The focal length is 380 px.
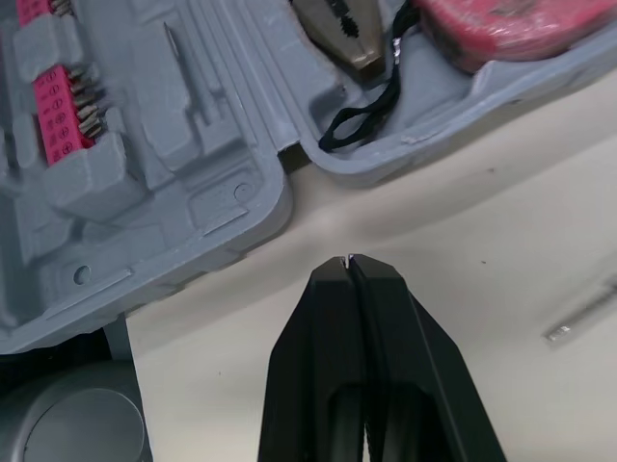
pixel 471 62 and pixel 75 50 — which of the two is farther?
pixel 75 50

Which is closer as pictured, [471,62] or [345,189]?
[471,62]

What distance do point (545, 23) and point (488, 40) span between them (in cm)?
1.4

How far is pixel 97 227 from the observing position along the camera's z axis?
15.4 cm

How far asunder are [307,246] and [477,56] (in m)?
0.085

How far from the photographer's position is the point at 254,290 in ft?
0.484

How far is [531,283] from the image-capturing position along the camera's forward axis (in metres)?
0.124

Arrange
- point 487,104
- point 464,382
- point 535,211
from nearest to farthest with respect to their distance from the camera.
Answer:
point 464,382 < point 487,104 < point 535,211

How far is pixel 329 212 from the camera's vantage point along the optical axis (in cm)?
14.7

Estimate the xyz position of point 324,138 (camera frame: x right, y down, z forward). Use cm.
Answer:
(0.4, -2.8, 11.7)

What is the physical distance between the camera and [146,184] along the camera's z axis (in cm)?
14.5

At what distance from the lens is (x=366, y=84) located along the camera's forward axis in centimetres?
13.1

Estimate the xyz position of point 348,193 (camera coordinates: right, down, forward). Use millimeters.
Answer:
(14, -13, 140)

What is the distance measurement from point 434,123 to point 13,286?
0.158 meters

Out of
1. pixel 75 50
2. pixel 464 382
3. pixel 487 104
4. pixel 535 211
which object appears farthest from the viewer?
pixel 75 50

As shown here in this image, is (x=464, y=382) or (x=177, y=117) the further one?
(x=177, y=117)

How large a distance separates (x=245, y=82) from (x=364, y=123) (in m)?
0.042

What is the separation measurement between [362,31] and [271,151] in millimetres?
52

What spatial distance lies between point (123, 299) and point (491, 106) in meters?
0.125

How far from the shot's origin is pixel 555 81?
0.108 metres

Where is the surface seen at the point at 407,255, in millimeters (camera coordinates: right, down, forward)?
(35, 10, 136)

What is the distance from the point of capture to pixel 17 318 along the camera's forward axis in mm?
135

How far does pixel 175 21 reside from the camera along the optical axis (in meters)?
0.160
